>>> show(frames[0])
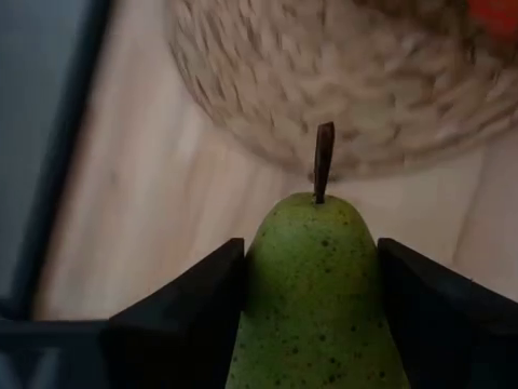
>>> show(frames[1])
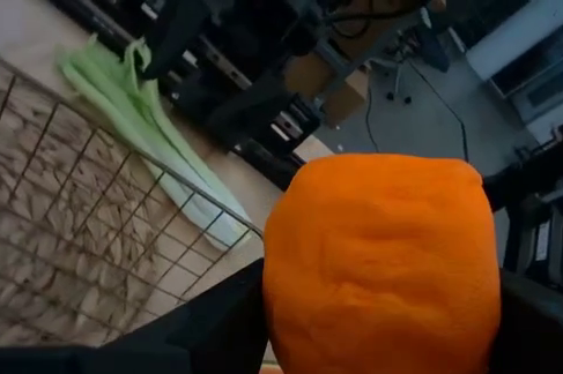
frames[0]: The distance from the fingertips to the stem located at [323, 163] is 3.0 cm.
